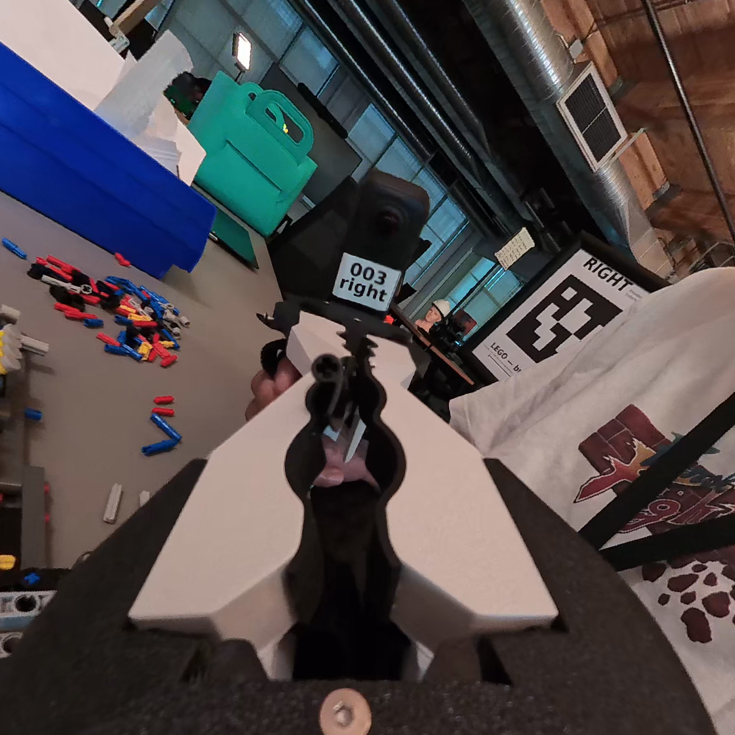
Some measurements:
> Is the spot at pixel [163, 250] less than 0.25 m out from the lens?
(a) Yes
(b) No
b
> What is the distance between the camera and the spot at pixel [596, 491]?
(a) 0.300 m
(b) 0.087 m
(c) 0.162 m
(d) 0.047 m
a
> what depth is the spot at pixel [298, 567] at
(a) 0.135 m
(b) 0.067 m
b
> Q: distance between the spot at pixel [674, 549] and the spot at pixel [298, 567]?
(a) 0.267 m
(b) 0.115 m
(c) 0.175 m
a
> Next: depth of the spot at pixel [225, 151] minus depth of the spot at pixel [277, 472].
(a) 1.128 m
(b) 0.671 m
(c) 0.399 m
a
